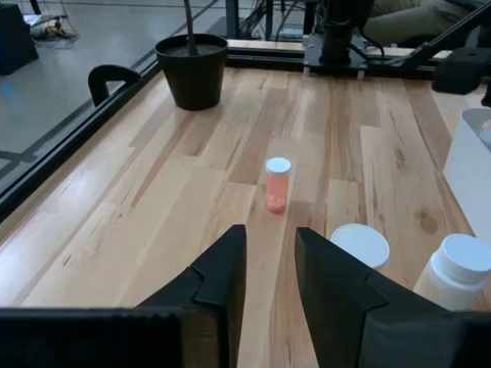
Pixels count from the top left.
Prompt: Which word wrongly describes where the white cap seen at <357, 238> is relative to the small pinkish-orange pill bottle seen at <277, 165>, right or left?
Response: left

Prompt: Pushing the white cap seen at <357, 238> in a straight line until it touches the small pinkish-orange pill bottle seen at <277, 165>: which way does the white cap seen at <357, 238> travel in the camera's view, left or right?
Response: left

